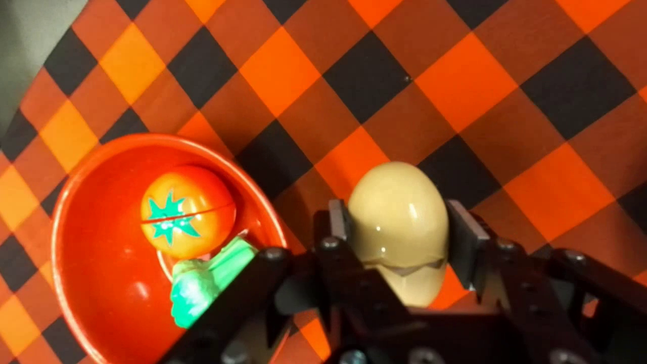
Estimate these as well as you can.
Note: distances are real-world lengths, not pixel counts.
**Straight-line distance, pixel (206, 51) to pixel (118, 128)? Tell me briefly.**
The estimated distance from pixel (118, 128) to pixel (206, 51) is 9.3 cm.

**Straight-line distance, pixel (149, 117) to pixel (45, 260)? Tell me briefly.**
The estimated distance from pixel (45, 260) to pixel (149, 117) is 16.5 cm.

**Straight-line distance, pixel (309, 115) to pixel (240, 155)? Tell me briefly.**
The estimated distance from pixel (240, 155) to pixel (309, 115) is 5.6 cm.

